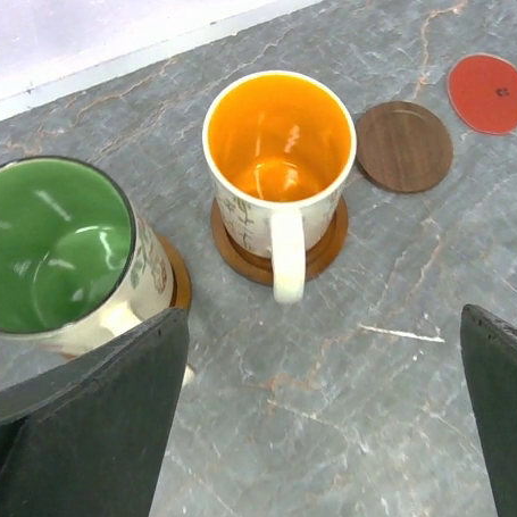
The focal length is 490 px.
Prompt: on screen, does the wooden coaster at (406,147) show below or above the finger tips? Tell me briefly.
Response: In the picture, the wooden coaster at (406,147) is above the finger tips.

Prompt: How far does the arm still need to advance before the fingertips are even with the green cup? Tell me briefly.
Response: 13.4 centimetres in the pointing direction.

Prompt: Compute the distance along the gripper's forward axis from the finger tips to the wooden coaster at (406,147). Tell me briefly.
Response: About 26.5 centimetres.

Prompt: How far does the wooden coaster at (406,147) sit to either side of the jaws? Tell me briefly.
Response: Close to 7.2 centimetres to the right.

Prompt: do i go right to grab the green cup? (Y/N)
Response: N

